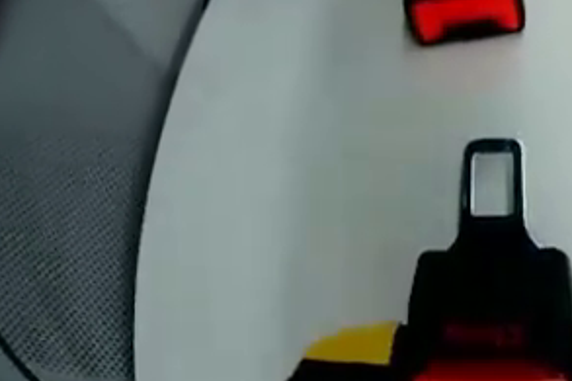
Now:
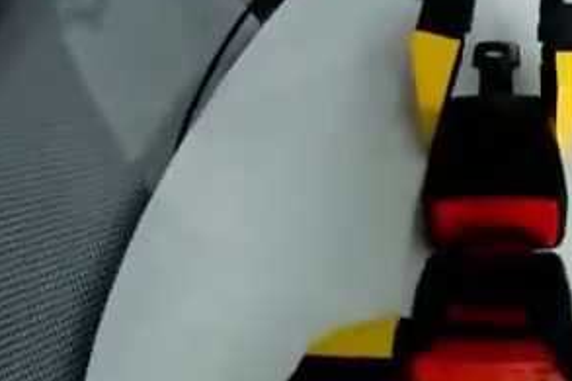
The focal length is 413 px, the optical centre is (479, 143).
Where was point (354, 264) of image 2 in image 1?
[350, 71]
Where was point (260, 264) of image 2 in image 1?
[276, 90]
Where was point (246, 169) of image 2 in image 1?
[259, 22]
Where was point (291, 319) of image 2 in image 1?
[303, 125]
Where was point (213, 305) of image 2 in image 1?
[241, 133]
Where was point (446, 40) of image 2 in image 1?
out of view
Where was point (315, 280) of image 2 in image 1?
[320, 90]
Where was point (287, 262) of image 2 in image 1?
[298, 82]
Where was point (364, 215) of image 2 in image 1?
[356, 33]
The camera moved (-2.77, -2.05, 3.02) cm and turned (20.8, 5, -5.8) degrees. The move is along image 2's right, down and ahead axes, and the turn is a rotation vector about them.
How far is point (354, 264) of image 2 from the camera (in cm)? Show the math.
In image 1: (350, 71)
Lens distortion: too large to triangulate
Depth by eye: about 14.9 cm
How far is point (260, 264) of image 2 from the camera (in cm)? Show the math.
In image 1: (276, 90)
Lens distortion: too large to triangulate
Depth by eye: about 14.8 cm
